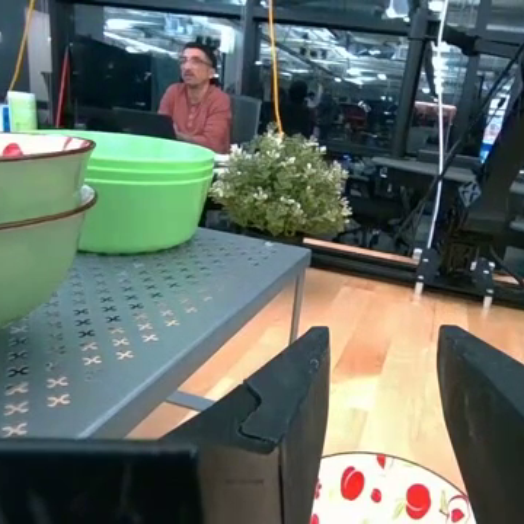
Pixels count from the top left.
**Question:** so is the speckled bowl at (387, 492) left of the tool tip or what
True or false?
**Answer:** false

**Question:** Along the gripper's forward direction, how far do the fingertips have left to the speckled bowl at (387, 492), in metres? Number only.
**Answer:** 0.104

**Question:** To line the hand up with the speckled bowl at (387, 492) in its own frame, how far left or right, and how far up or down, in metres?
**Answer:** 0.020 right; 0.149 down

